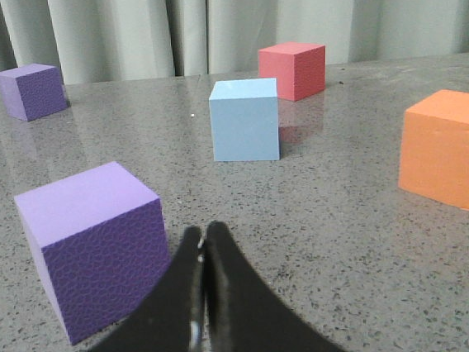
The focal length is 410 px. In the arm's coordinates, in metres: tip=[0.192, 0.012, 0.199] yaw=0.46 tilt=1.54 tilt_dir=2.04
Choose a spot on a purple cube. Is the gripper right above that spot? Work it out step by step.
Purple cube: pixel (93, 223)
Where the gripper would land: below the picture
Offset right in the picture ~ -0.060 m
Offset up in the picture ~ 0.070 m
Picture right, in the arm's axes = (cos(yaw), sin(yaw)) = (cos(0.46), sin(0.46)) = (0.896, 0.444)
Picture up, in the arm's axes = (-sin(yaw), cos(yaw)) = (-0.444, 0.896)
Move = offset right * picture right + offset up * picture up = -0.060 * (0.896, 0.444) + 0.070 * (-0.444, 0.896) = (-0.085, 0.036) m
New position = tip + move = (0.192, 0.012) + (-0.085, 0.036) = (0.107, 0.048) m
Distance to move = sqrt((-0.085)**2 + 0.036**2) = 0.092 m
Lined up (within 0.02 m)? 0.092 >= 0.02, so no
